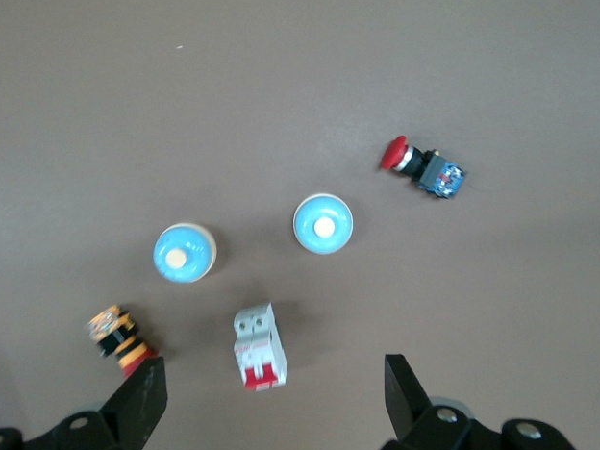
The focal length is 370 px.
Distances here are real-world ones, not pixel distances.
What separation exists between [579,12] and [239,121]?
366mm

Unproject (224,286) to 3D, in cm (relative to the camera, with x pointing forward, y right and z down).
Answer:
(41.5, -8.4, 6.8)

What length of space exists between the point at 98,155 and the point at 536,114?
0.470 meters

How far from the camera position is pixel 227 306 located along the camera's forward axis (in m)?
0.418

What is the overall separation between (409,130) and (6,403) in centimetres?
55.6

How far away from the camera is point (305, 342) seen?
42.1 centimetres

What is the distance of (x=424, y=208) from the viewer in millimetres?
404

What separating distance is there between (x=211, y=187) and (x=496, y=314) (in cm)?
34.7

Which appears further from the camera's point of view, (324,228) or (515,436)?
(324,228)

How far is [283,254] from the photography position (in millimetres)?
411

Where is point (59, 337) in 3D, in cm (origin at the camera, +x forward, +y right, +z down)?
(42.2, -27.7, 13.0)

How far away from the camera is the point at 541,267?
0.409 metres

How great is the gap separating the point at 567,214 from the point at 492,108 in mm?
143

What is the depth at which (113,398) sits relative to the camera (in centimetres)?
11.6

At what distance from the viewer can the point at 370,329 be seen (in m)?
0.418

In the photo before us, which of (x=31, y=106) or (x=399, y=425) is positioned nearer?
(x=399, y=425)

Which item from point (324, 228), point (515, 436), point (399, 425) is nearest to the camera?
point (515, 436)

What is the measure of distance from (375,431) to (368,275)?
18.7 cm

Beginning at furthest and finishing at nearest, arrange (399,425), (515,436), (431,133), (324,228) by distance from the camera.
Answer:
(431,133) → (324,228) → (399,425) → (515,436)

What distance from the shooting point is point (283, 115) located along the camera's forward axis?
39.5cm

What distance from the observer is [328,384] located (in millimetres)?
426

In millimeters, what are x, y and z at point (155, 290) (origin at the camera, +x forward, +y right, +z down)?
(416, -163, 74)

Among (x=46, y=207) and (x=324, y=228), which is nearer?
(x=324, y=228)
